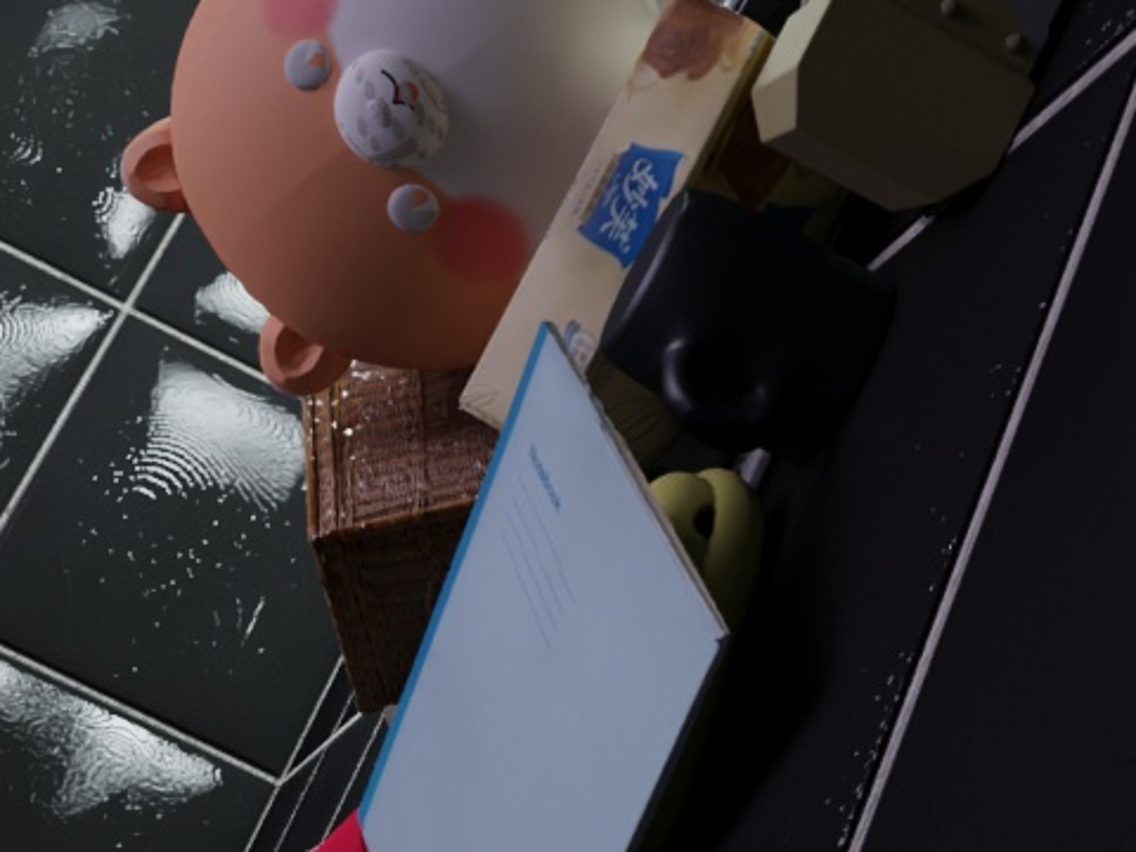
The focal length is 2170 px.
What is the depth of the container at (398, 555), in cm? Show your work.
Endpoints: (376, 368), (376, 714)
Real size ≈ 17.8 cm
Size in the image = 714 - 368 = 346 px
Distance = focal length * real size / size in the image = 2170 * 17.8 / 346 = 111.6 cm
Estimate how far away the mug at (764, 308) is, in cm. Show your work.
Endpoints: (633, 267), (858, 395)
Real size ≈ 10.3 cm
Size in the image = sqrt((858 - 633)^2 + (395 - 267)^2) = 259 px
Distance = focal length * real size / size in the image = 2170 * 10.3 / 259 = 86.3 cm
